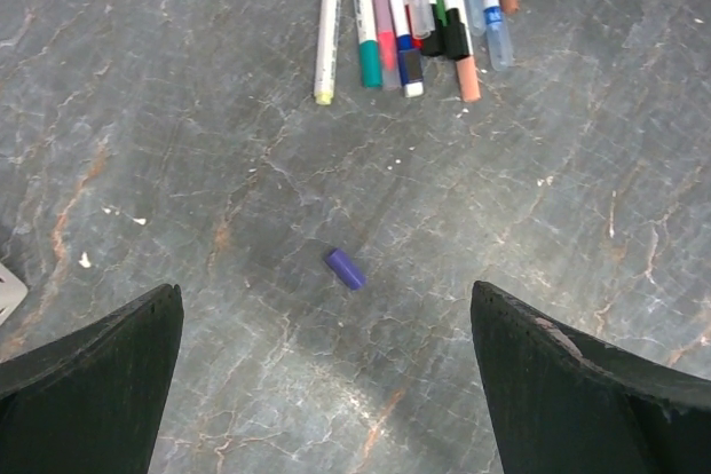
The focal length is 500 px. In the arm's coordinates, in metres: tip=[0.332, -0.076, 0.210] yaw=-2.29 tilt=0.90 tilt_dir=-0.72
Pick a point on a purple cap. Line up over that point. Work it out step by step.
Purple cap: at (338, 260)
Spot straight below the gripper: (324, 263)
Offset right in the picture ~ 0.009 m
Offset up in the picture ~ 0.002 m
Picture right, in the arm's axes = (cos(yaw), sin(yaw)) = (cos(-2.29), sin(-2.29)) = (-0.659, -0.752)
Picture up, in the arm's axes = (-sin(yaw), cos(yaw)) = (0.752, -0.659)
Move = offset right * picture right + offset up * picture up = 0.009 * (-0.659, -0.752) + 0.002 * (0.752, -0.659) = (-0.004, -0.008) m
Target = tip + move = (0.332, -0.076) + (-0.004, -0.008) = (0.328, -0.084) m
Length of the move = sqrt((-0.004)**2 + (-0.008)**2) = 0.009 m
Already lined up (within 0.02 m)? 0.009 < 0.02, so yes
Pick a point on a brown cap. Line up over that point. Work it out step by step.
Brown cap: at (466, 65)
Spot straight below the gripper: (324, 263)
Offset right in the picture ~ 0.099 m
Offset up in the picture ~ 0.137 m
Picture right, in the arm's axes = (cos(yaw), sin(yaw)) = (cos(-2.29), sin(-2.29)) = (-0.659, -0.752)
Picture up, in the arm's axes = (-sin(yaw), cos(yaw)) = (0.752, -0.659)
Move = offset right * picture right + offset up * picture up = 0.099 * (-0.659, -0.752) + 0.137 * (0.752, -0.659) = (0.038, -0.165) m
Target = tip + move = (0.332, -0.076) + (0.038, -0.165) = (0.370, -0.241) m
Length of the move = sqrt(0.038**2 + (-0.165)**2) = 0.169 m
Already lined up (within 0.02 m)? 0.169 >= 0.02, so no
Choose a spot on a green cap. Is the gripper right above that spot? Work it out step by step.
Green cap: at (368, 48)
Spot straight below the gripper: (324, 263)
Offset right in the picture ~ 0.030 m
Offset up in the picture ~ 0.148 m
Picture right, in the arm's axes = (cos(yaw), sin(yaw)) = (cos(-2.29), sin(-2.29)) = (-0.659, -0.752)
Picture up, in the arm's axes = (-sin(yaw), cos(yaw)) = (0.752, -0.659)
Move = offset right * picture right + offset up * picture up = 0.030 * (-0.659, -0.752) + 0.148 * (0.752, -0.659) = (0.092, -0.120) m
Target = tip + move = (0.332, -0.076) + (0.092, -0.120) = (0.424, -0.196) m
Length of the move = sqrt(0.092**2 + (-0.120)**2) = 0.151 m
Lined up (within 0.02 m)? 0.151 >= 0.02, so no
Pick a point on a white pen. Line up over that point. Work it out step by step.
White pen: at (324, 88)
Spot straight below the gripper: (324, 263)
Offset right in the picture ~ 0.000 m
Offset up in the picture ~ 0.120 m
Picture right, in the arm's axes = (cos(yaw), sin(yaw)) = (cos(-2.29), sin(-2.29)) = (-0.659, -0.752)
Picture up, in the arm's axes = (-sin(yaw), cos(yaw)) = (0.752, -0.659)
Move = offset right * picture right + offset up * picture up = 0.000 * (-0.659, -0.752) + 0.120 * (0.752, -0.659) = (0.090, -0.079) m
Target = tip + move = (0.332, -0.076) + (0.090, -0.079) = (0.422, -0.155) m
Length of the move = sqrt(0.090**2 + (-0.079)**2) = 0.120 m
Already lined up (within 0.02 m)? 0.120 >= 0.02, so no
